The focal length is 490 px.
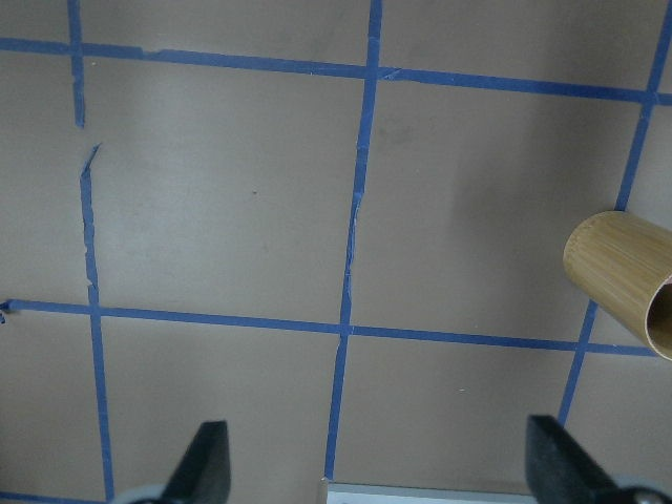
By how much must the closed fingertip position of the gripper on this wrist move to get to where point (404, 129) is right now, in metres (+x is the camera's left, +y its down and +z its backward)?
(-0.046, -0.165, -0.262)

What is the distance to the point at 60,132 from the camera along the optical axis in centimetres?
42.7

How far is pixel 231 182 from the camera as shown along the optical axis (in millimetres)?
439

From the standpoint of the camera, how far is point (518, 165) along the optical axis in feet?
1.416

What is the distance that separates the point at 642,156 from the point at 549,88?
0.106 metres

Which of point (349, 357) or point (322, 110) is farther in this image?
point (349, 357)

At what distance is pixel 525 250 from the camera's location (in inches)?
18.01

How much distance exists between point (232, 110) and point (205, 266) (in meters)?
0.147

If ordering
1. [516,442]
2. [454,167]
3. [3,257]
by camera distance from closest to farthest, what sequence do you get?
1. [454,167]
2. [3,257]
3. [516,442]

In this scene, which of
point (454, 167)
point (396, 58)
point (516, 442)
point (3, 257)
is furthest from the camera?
point (516, 442)

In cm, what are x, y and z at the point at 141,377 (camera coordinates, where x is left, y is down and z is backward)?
(20.4, 12.9, -50.8)

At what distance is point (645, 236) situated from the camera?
37.9cm

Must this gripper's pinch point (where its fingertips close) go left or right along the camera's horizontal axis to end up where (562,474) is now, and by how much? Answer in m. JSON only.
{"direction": "right", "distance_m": 0.045}

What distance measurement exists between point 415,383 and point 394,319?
3.06 inches

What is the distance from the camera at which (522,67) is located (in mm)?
405

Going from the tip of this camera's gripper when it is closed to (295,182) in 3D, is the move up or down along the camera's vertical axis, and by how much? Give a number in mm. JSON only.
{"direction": "up", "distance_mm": 122}

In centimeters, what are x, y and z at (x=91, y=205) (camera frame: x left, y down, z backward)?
(22.6, -4.5, -44.8)

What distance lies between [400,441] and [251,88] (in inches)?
15.36

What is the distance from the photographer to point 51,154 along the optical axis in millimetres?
434

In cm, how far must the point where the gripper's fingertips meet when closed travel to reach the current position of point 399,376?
35.4

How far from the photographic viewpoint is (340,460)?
1.769 ft

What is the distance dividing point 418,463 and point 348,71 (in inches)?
16.33

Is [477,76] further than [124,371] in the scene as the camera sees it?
No

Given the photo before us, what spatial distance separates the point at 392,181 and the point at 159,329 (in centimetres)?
27.3

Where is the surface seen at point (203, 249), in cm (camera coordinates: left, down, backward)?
(12.6, -0.4, -46.1)

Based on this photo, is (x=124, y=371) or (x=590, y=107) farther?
(x=124, y=371)

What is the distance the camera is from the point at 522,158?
16.91 inches
